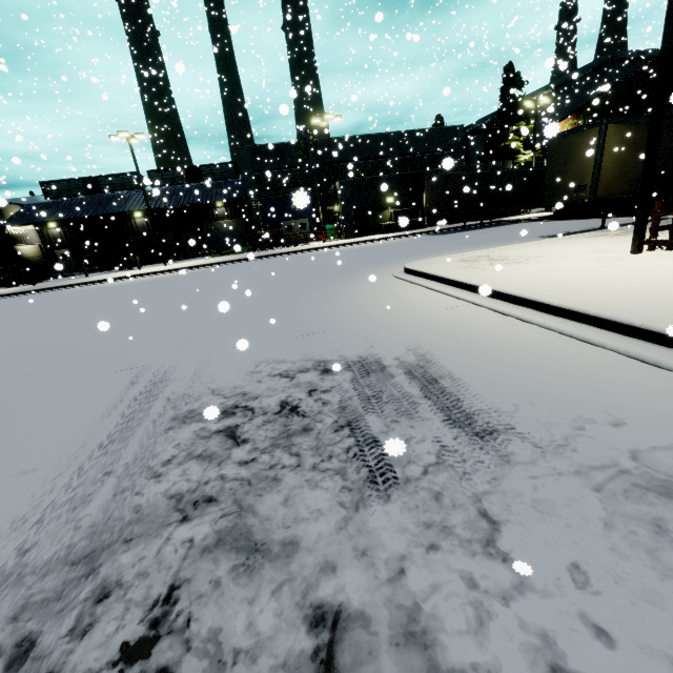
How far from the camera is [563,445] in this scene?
2.79 m

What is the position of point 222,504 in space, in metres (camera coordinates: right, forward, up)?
(-0.91, 2.67, -1.33)

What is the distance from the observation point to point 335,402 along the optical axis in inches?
155

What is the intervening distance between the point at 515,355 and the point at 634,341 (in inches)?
55.8

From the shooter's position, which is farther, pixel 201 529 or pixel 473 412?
pixel 473 412

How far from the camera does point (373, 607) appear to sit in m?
1.82

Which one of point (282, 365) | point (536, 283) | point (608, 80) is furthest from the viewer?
point (608, 80)

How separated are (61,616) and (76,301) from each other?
18217 millimetres

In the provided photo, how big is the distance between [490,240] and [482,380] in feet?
52.9

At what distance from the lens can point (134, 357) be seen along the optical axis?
262 inches

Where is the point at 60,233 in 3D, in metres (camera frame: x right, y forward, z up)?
(-32.12, 39.16, 11.93)

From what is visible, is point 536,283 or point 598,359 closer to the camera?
point 598,359

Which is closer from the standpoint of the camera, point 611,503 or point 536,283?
point 611,503

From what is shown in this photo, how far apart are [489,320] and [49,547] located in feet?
20.4

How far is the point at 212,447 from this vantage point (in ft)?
11.2

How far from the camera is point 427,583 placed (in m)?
1.92

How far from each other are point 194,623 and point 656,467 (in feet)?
10.7

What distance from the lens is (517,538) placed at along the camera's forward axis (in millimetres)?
2084

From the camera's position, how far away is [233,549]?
2.28 meters

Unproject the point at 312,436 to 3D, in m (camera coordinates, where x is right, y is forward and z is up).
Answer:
(-0.24, 3.37, -1.01)

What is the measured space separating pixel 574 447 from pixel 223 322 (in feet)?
24.5

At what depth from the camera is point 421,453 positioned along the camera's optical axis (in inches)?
115

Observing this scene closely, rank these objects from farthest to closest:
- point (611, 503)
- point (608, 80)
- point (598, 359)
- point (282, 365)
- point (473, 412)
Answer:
point (608, 80)
point (282, 365)
point (598, 359)
point (473, 412)
point (611, 503)
